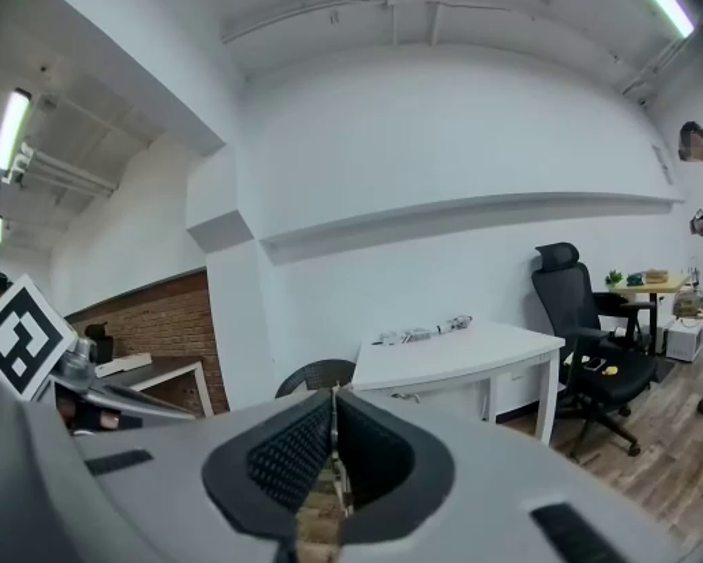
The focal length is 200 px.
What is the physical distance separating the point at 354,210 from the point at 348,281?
1.403ft

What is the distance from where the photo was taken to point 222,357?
1133 mm

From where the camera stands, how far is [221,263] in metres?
1.179

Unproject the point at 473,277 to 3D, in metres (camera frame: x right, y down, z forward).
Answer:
(0.760, -0.030, 1.198)

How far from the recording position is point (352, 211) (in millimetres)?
1129

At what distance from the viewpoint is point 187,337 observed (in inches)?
55.46

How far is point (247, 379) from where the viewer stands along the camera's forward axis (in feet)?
3.602

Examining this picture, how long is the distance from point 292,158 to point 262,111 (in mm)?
606

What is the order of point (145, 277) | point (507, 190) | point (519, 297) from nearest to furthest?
point (507, 190) < point (519, 297) < point (145, 277)

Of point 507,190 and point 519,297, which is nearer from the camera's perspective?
point 507,190

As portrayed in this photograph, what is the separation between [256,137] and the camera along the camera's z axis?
1.228m

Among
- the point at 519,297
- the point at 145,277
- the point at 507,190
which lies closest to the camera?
the point at 507,190

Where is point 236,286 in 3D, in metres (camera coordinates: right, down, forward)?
(-0.709, 0.030, 1.153)

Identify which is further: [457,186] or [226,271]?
[226,271]

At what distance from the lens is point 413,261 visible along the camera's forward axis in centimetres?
124.6

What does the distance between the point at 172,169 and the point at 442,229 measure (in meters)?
2.269

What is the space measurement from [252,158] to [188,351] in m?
1.636

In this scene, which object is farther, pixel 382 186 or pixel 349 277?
pixel 349 277

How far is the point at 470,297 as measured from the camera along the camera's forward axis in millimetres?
1191

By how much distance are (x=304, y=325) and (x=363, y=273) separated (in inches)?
19.76

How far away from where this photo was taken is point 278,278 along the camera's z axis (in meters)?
1.324

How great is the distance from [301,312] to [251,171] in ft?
3.368

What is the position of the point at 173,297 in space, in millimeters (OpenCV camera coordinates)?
(-1574, 133, 1446)
